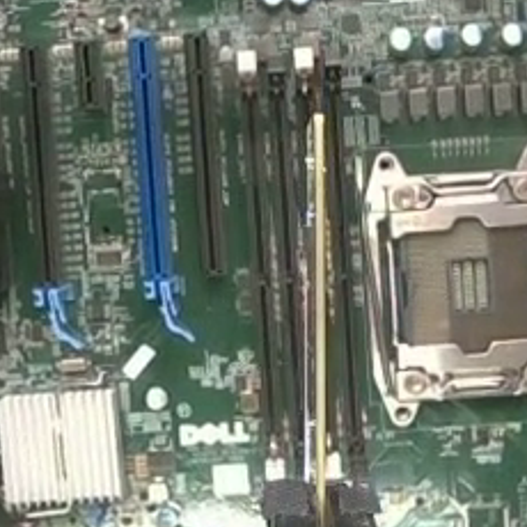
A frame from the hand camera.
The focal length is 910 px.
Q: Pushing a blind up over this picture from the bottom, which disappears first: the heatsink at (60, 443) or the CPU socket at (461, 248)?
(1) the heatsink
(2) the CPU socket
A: (1)
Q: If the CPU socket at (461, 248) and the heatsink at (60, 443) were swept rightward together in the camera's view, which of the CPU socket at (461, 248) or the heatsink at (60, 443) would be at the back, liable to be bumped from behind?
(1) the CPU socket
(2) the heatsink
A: (2)
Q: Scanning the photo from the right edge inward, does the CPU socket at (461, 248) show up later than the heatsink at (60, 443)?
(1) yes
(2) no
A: (2)
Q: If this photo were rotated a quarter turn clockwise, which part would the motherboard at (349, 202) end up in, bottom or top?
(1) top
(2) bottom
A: (2)
